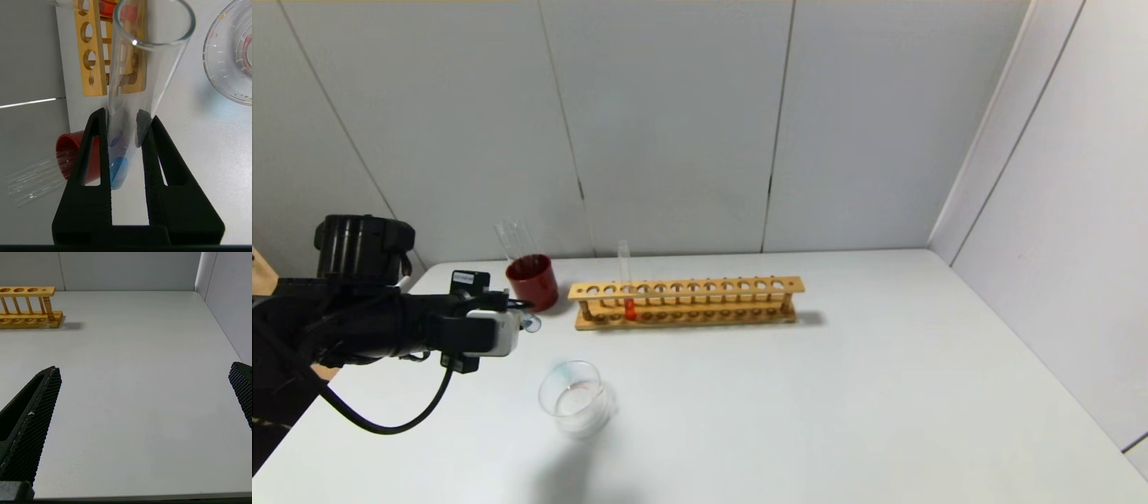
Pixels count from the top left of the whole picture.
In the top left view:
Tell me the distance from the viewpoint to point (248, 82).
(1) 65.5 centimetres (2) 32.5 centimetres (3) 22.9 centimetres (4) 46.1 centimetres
3
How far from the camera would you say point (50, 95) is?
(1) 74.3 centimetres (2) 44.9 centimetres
2
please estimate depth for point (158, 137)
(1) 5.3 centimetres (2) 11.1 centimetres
2
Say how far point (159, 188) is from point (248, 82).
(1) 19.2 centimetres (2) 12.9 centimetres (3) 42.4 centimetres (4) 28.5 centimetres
1
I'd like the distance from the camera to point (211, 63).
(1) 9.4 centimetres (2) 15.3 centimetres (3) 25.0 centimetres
3
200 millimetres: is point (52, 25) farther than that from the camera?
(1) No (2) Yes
2
